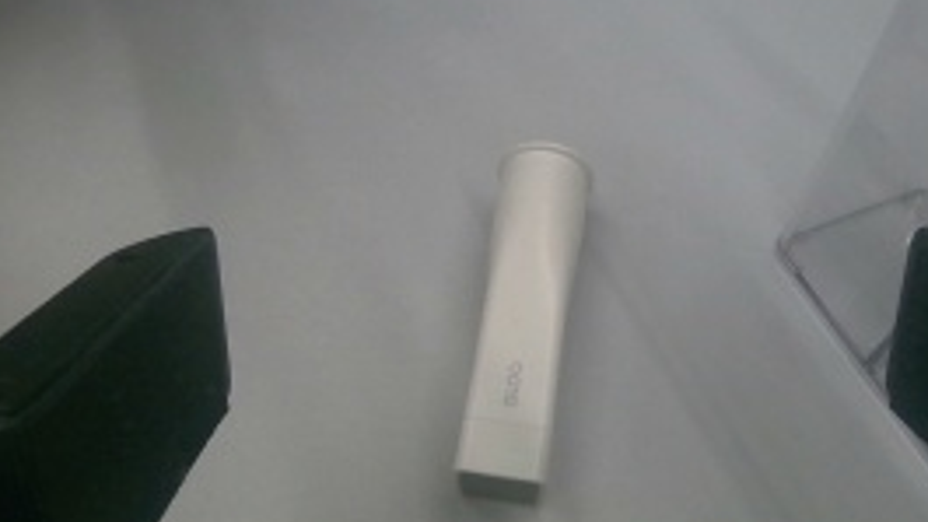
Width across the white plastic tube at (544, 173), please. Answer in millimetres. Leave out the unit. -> 18
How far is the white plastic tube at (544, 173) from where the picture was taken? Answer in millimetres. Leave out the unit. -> 200
